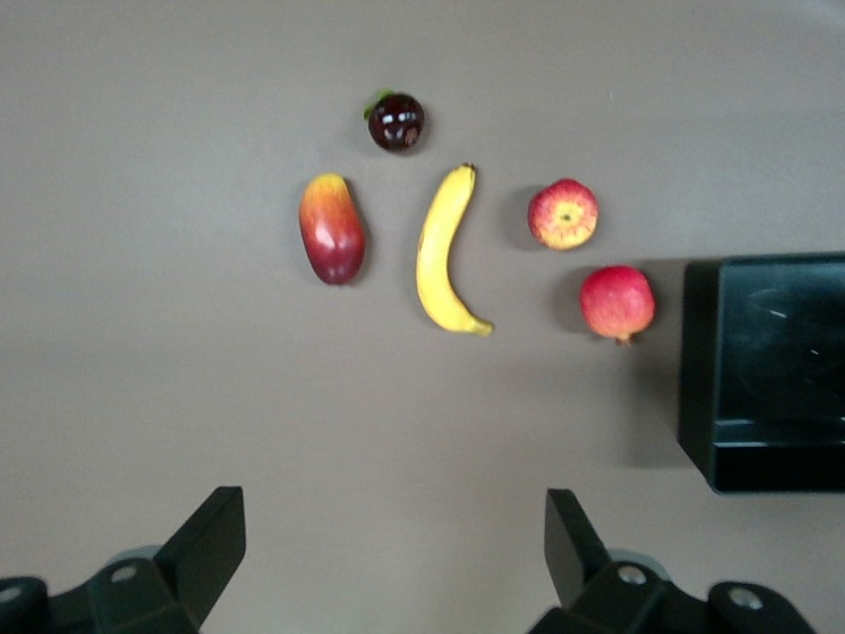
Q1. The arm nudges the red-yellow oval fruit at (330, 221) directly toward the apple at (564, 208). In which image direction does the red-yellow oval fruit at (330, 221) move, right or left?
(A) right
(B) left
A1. A

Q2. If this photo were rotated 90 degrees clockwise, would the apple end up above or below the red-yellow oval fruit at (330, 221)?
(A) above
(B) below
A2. B

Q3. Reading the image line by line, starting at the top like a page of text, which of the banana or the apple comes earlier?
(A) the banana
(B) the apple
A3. B

